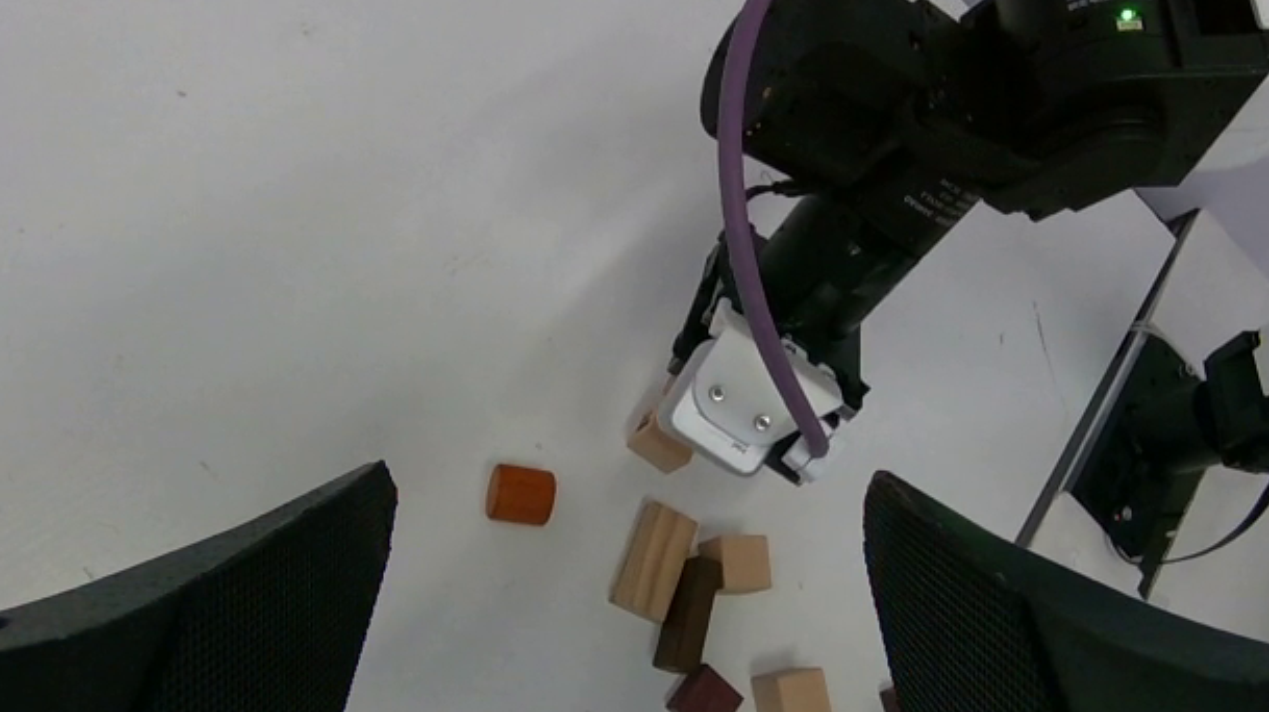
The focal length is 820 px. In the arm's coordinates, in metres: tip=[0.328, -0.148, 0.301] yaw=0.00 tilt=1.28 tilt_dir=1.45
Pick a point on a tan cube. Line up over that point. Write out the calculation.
Tan cube: at (790, 694)
Where the gripper would land: (425, 620)
Gap right in the picture ≈ 0.192 m
Gap up in the picture ≈ -0.030 m
Picture right, in the arm's axes = (cos(yaw), sin(yaw)) = (cos(0.00), sin(0.00)) = (1.000, 0.000)
Picture up, in the arm's axes = (-sin(yaw), cos(yaw)) = (0.000, 1.000)
Move = gap right × picture right + gap up × picture up = 0.192 × (1.000, 0.000) + (-0.030) × (0.000, 1.000) = (0.192, -0.030) m
Goal = tip + move = (0.328, -0.148) + (0.192, -0.030) = (0.520, -0.178) m
Length of the move = √(0.192² + (-0.030)²) = 0.194 m
Lined up before moving (within 0.02 m)? 0.194 ≥ 0.02, so no
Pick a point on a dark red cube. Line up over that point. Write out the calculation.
Dark red cube: at (703, 702)
Where the gripper would land: (425, 620)
Gap right in the picture ≈ 0.146 m
Gap up in the picture ≈ -0.035 m
Picture right, in the arm's axes = (cos(yaw), sin(yaw)) = (cos(0.00), sin(0.00)) = (1.000, 0.000)
Picture up, in the arm's axes = (-sin(yaw), cos(yaw)) = (0.000, 1.000)
Move = gap right × picture right + gap up × picture up = 0.146 × (1.000, 0.000) + (-0.035) × (0.000, 1.000) = (0.146, -0.035) m
Goal = tip + move = (0.328, -0.148) + (0.146, -0.035) = (0.474, -0.183) m
Length of the move = √(0.146² + (-0.035)²) = 0.150 m
Lined up before moving (within 0.02 m)? 0.150 ≥ 0.02, so no
